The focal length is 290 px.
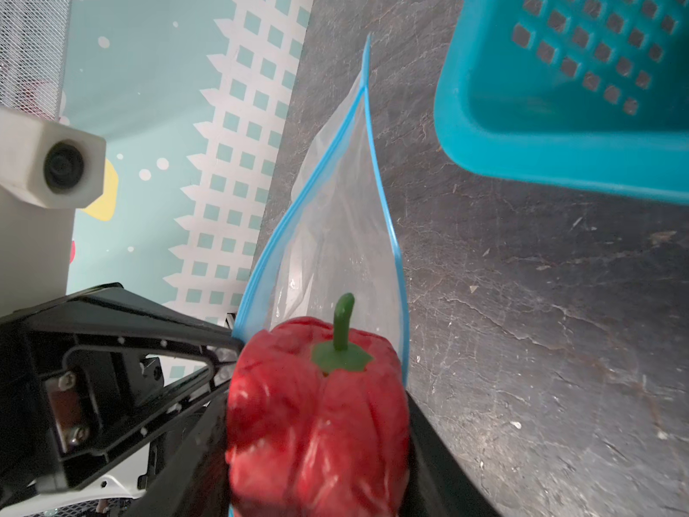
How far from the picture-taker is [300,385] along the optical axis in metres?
0.08

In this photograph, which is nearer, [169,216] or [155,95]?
[155,95]

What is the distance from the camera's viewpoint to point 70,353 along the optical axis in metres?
0.10

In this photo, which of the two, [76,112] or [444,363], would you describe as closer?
[444,363]

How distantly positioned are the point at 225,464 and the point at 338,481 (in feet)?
0.10

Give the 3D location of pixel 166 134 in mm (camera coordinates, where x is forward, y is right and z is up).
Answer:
(509, -340, 221)

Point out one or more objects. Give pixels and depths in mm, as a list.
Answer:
- red toy pepper [319,420]: 74 mm

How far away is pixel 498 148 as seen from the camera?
9.5 cm

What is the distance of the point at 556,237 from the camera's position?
0.577 feet

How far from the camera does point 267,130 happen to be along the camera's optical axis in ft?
2.00

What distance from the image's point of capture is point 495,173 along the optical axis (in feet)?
0.31

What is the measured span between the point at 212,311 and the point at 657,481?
2.211 feet

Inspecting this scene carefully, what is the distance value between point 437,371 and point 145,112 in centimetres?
59.9

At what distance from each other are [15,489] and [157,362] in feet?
0.21

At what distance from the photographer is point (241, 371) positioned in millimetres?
80

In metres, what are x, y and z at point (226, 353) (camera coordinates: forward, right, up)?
(0.117, -0.050, -0.037)

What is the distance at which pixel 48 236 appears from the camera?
11.5 centimetres

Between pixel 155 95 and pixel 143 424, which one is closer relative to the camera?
pixel 143 424
